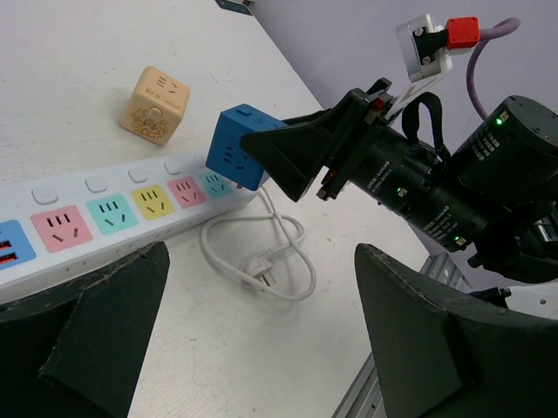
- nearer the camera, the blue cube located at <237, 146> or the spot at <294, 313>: blue cube located at <237, 146>
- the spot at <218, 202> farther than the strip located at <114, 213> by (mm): 83
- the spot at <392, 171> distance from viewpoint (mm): 269
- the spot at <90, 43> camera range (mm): 425
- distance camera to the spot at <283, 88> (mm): 687
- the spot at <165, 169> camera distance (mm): 358
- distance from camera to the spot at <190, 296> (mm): 337
